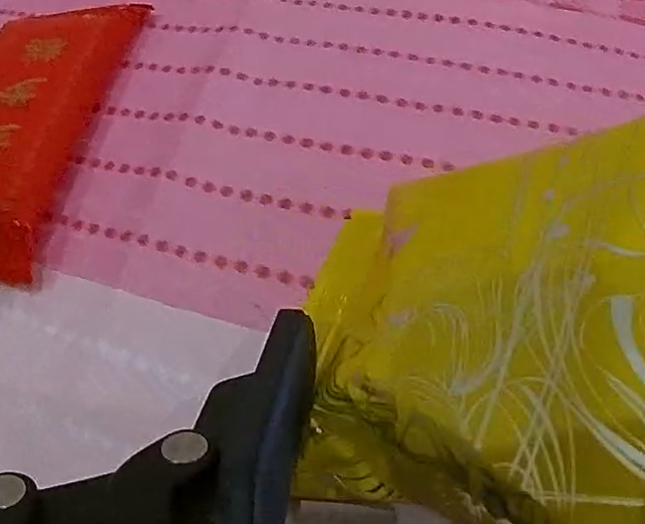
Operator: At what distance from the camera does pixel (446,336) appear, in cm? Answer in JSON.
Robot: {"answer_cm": 8}
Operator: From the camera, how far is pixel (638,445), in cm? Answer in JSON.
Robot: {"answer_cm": 6}
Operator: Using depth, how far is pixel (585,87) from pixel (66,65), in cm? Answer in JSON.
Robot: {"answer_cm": 16}
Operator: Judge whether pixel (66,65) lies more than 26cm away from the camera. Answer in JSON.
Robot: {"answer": false}
